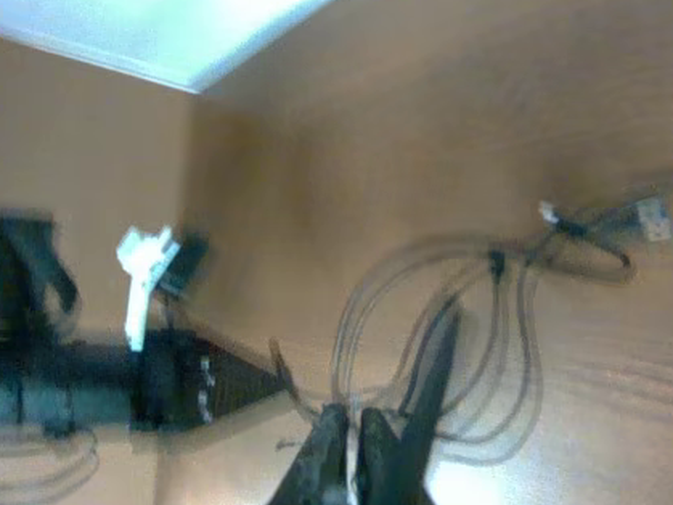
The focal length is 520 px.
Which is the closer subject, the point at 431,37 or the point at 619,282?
the point at 619,282

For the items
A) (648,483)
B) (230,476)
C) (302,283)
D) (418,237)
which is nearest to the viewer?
(648,483)

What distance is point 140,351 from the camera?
306 millimetres

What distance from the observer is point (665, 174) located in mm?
291

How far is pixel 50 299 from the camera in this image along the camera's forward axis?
30.2 centimetres

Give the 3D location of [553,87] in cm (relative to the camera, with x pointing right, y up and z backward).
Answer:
(15.3, 11.6, -35.7)

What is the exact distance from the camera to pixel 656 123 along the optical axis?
298 millimetres

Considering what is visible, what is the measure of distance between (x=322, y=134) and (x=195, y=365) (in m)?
0.353

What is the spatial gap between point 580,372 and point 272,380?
19.8cm

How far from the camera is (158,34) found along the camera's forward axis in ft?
2.557

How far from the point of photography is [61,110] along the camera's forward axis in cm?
84.8

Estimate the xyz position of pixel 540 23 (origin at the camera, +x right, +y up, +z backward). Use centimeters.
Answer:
(15.0, 16.8, -37.0)

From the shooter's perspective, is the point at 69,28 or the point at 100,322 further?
the point at 100,322

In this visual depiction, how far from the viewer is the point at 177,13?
0.717 meters

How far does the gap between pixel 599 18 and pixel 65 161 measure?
31.42 inches

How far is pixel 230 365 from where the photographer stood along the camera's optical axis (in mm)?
333

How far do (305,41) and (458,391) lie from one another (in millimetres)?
470

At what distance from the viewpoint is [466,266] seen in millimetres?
407

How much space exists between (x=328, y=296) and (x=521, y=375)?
9.65 inches

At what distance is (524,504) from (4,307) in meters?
0.339

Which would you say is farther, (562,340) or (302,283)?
(302,283)

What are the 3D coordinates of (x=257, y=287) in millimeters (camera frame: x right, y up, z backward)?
(-102, -45, -689)

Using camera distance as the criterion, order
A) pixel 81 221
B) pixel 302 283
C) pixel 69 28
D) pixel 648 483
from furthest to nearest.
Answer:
pixel 81 221
pixel 69 28
pixel 302 283
pixel 648 483
